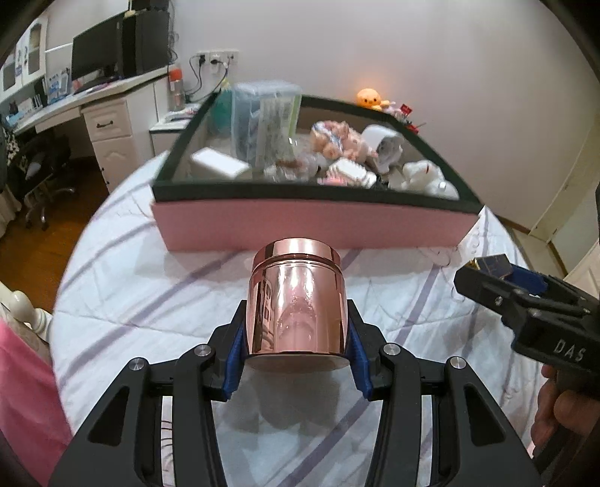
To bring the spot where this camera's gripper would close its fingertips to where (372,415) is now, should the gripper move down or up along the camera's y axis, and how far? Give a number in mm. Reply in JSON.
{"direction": "down", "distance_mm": 62}

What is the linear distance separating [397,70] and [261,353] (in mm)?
1492

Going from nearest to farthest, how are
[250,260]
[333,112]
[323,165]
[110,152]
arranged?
[250,260]
[323,165]
[333,112]
[110,152]

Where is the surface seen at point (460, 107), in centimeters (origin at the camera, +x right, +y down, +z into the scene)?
(110.8, -92.7, 102.5)

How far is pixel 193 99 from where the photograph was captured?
1089 mm

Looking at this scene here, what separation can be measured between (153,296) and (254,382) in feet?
0.27

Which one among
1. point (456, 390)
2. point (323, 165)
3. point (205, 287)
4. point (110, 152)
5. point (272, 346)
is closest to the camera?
point (456, 390)

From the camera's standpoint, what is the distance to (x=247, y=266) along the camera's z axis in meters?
0.15

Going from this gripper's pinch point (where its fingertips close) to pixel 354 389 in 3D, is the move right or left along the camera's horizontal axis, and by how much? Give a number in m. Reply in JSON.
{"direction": "right", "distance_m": 0.034}

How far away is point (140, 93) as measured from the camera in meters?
0.70

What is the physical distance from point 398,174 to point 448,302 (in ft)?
0.61

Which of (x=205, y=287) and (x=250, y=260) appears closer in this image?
(x=205, y=287)

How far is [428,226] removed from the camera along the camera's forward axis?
0.17m

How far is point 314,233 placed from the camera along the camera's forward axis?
16.3 centimetres

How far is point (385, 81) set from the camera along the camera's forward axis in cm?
100.9

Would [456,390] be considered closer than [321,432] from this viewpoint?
Yes

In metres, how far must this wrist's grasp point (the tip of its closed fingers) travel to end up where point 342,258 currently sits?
0.06

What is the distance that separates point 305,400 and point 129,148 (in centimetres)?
118.1

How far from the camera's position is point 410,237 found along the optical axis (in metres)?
0.18

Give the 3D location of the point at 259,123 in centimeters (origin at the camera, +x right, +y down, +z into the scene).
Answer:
(-3.0, -10.6, 17.8)

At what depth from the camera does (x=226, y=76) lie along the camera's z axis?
100.5 cm

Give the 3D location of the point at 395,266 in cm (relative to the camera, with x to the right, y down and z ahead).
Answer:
(8.3, 1.7, 17.7)

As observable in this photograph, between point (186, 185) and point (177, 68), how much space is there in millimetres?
1373

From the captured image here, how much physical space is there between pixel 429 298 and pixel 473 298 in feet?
0.18

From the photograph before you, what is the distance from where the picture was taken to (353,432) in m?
0.09

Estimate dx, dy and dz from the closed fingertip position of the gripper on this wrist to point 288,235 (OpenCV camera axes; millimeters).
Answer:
(-3, -43, 30)

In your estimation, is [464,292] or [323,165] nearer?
[464,292]
